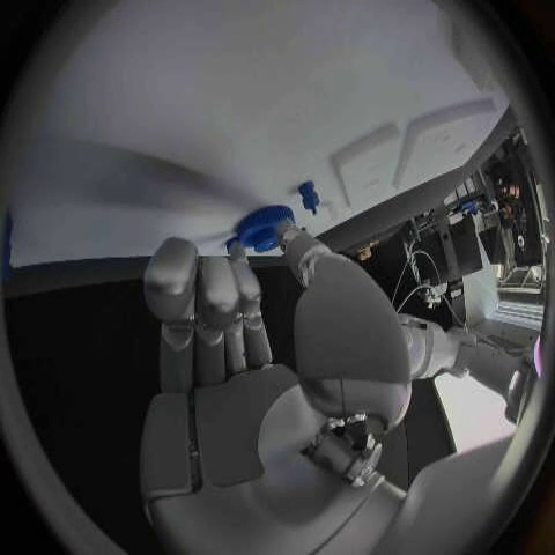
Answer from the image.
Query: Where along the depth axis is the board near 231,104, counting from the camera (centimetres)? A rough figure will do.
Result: ~4 cm
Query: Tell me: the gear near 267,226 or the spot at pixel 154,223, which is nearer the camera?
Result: the spot at pixel 154,223
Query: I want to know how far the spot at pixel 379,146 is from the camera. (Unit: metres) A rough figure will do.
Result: ~0.08 m
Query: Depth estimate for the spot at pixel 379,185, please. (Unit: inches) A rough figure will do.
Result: ~6 in
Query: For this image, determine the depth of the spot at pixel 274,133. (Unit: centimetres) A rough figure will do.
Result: ~6 cm
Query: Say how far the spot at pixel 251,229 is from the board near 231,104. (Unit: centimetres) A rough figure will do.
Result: ~9 cm
